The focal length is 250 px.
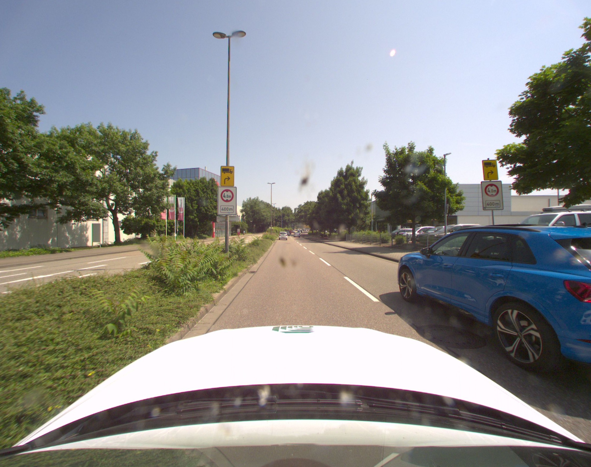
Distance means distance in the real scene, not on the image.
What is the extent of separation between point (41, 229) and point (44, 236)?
35.3 inches

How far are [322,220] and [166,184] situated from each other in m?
26.7

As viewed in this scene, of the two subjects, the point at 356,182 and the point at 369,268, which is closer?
the point at 369,268

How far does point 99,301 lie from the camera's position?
2986 mm

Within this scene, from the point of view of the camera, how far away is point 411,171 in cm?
1844

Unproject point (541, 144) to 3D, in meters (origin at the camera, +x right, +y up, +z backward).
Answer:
(7.45, 2.66, -7.83)

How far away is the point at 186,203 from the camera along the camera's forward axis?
45009 millimetres

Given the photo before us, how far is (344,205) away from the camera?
36.9 meters

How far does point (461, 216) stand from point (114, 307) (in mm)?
42953

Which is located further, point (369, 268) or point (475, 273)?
point (369, 268)

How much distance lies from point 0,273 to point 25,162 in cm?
864

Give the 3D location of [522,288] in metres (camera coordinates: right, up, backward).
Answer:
(2.49, -0.59, -2.86)

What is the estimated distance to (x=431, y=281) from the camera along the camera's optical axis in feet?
15.1

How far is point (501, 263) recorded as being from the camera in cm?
323

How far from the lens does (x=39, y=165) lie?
15.7 meters

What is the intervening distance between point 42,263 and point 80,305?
17197 millimetres

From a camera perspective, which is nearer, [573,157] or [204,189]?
[573,157]

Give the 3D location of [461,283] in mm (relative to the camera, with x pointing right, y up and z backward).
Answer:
(2467, -729, -3851)

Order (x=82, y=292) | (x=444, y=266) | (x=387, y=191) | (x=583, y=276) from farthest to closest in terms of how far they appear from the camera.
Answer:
1. (x=387, y=191)
2. (x=444, y=266)
3. (x=82, y=292)
4. (x=583, y=276)

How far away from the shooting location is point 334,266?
1116cm

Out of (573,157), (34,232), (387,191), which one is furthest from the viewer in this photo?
(34,232)

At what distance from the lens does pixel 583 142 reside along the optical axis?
698cm

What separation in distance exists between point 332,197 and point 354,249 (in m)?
19.1
